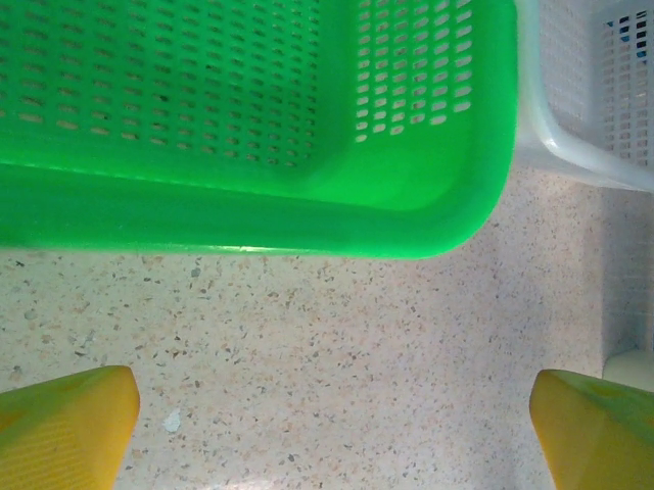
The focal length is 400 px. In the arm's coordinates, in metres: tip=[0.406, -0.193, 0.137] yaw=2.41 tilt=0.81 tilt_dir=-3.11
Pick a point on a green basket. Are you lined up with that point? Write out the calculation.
Green basket: pixel (307, 204)
Where the gripper would land if lowered straight down: (182, 327)
Error right in the image ≈ 0.011 m
Error up in the image ≈ 0.049 m
Image right, in the arm's axes = (cos(yaw), sin(yaw)) = (cos(2.41), sin(2.41)) = (-0.744, 0.668)
Image up, in the arm's axes = (-sin(yaw), cos(yaw)) = (-0.668, -0.744)
Move = error right × image right + error up × image up = 0.011 × (-0.744, 0.668) + 0.049 × (-0.668, -0.744) = (-0.041, -0.029) m
Target = tip + move = (0.406, -0.193) + (-0.041, -0.029) = (0.365, -0.222) m
Length of the move = √((-0.041)² + (-0.029)²) = 0.050 m
Lined up (within 0.02 m)? 0.050 ≥ 0.02, so no
